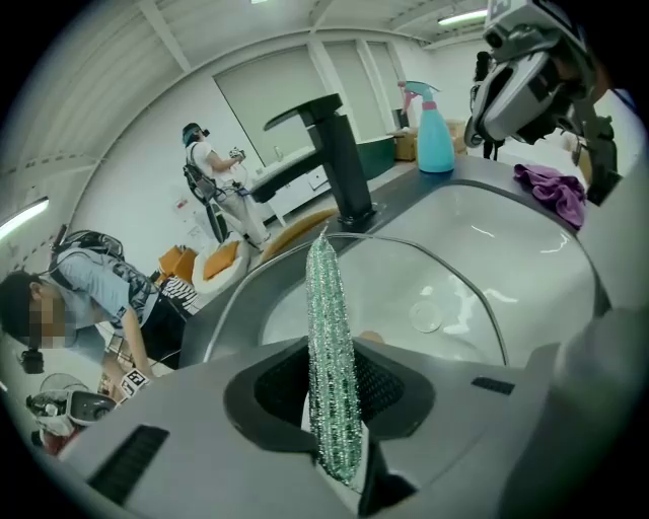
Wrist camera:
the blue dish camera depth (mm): blue dish not found
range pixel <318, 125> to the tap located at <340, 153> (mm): 43
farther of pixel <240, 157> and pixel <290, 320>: pixel <240, 157>
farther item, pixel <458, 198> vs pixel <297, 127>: pixel <297, 127>
